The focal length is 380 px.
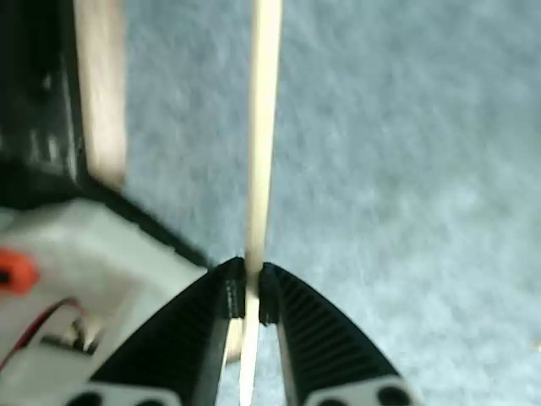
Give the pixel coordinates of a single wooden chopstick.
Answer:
(262,127)

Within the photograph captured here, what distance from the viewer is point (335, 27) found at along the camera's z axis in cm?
10.6

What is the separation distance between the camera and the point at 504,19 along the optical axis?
98mm

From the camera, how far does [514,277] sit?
147 millimetres

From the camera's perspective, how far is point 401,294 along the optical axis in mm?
163
